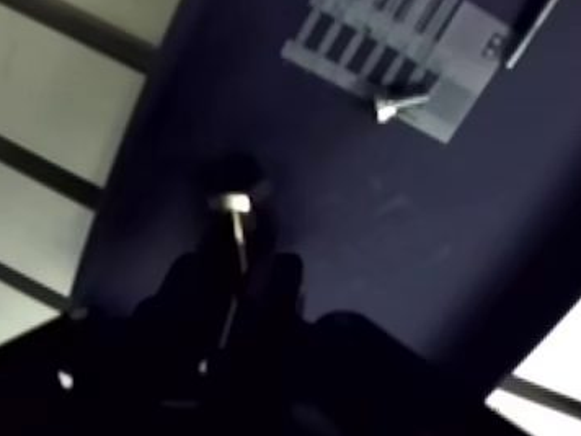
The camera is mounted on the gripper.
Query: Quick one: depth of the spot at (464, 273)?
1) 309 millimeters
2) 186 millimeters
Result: 2
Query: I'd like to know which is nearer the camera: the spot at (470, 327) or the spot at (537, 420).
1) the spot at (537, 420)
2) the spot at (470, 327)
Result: 2
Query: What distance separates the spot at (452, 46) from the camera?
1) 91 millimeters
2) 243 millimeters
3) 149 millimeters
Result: 3
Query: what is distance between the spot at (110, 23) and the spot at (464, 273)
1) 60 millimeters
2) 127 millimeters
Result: 2
